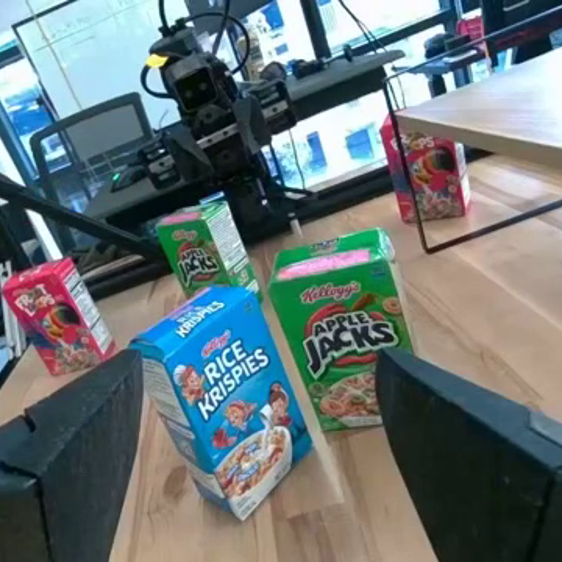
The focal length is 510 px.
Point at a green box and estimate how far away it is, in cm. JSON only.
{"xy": [334, 286], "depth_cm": 29.2}
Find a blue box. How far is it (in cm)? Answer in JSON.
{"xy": [219, 391], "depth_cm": 28.7}
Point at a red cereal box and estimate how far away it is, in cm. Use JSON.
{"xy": [434, 155], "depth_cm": 55.6}
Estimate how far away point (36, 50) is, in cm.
309.6
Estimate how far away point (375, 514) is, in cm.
27.8
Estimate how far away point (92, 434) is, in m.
0.076
